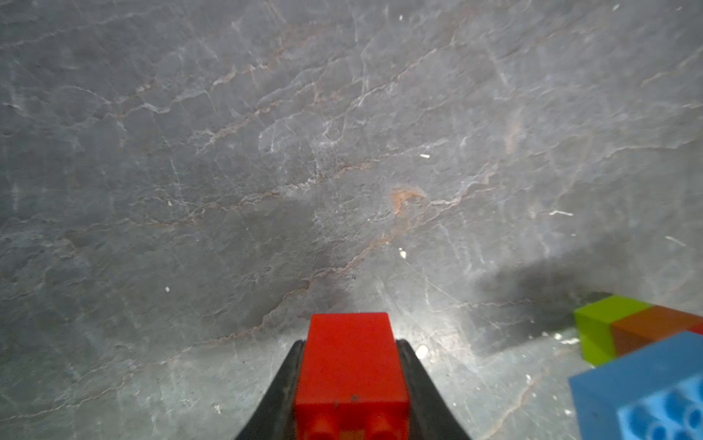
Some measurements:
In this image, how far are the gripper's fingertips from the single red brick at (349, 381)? My estimate: 25 millimeters.
